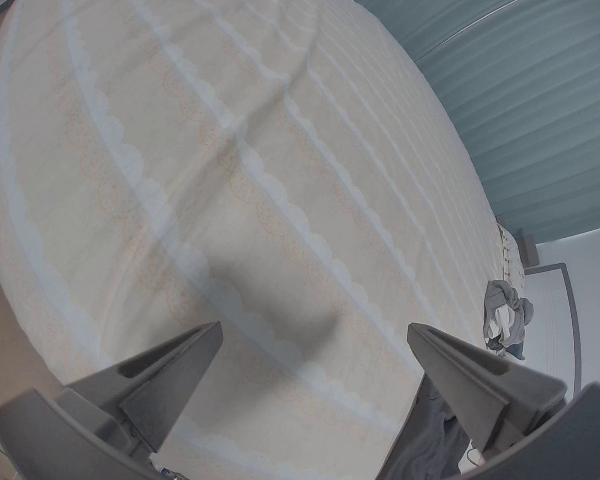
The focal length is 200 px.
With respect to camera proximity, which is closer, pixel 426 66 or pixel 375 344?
pixel 375 344

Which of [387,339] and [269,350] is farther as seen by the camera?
[387,339]

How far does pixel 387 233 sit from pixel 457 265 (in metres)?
0.253

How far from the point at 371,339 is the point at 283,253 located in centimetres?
11.8

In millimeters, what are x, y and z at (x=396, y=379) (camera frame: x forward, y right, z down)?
(180, 102, 154)

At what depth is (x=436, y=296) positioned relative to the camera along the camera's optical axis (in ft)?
0.837

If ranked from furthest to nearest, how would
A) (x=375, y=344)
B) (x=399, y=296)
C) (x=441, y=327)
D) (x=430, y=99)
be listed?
1. (x=430, y=99)
2. (x=441, y=327)
3. (x=399, y=296)
4. (x=375, y=344)

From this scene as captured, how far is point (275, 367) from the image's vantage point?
0.397ft

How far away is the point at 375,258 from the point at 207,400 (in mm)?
180

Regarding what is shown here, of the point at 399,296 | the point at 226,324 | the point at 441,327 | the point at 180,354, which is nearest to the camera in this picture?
the point at 180,354

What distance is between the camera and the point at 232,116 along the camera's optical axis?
13.9cm

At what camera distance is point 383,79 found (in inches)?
13.32

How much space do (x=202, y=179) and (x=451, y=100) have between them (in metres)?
1.615

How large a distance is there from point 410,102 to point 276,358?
591mm

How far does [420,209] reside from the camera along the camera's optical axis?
0.275 m

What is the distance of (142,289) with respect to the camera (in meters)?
0.092

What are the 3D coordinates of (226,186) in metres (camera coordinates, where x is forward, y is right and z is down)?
(0.129, -0.050, -0.036)

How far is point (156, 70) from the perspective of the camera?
110 mm

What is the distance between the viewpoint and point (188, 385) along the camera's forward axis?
66 mm

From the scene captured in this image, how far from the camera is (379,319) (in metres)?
0.181

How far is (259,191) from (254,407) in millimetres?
145

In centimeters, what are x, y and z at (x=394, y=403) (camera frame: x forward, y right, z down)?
(17.3, 10.0, 18.4)
